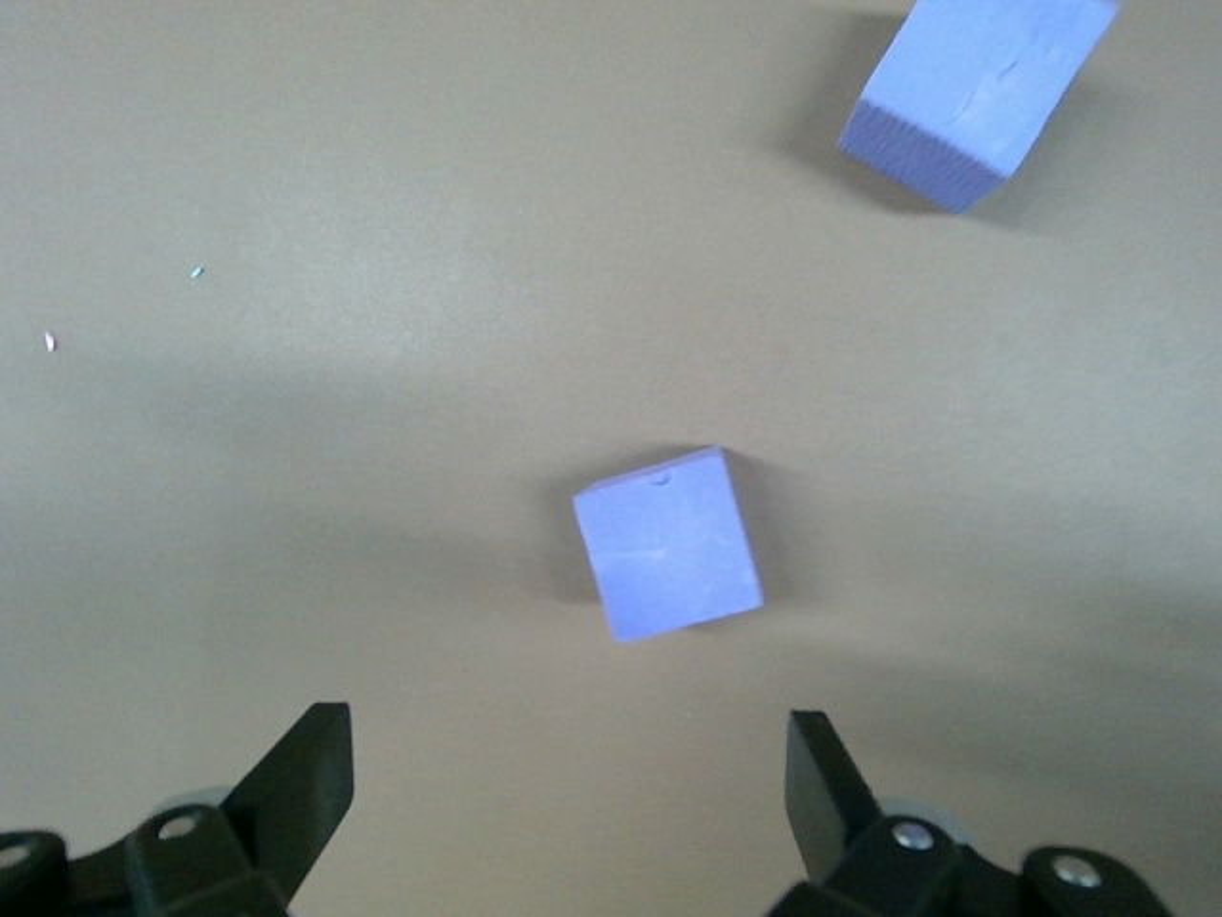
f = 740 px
Quick check: width of the light blue block at (669, 549)? No need to be exact. Write numbers in words. -> fifty-nine millimetres
From where this photo was taken, how far away is the light blue block at (669, 549)? No need to be exact. Write numbers in words. -> two hundred eighty-one millimetres
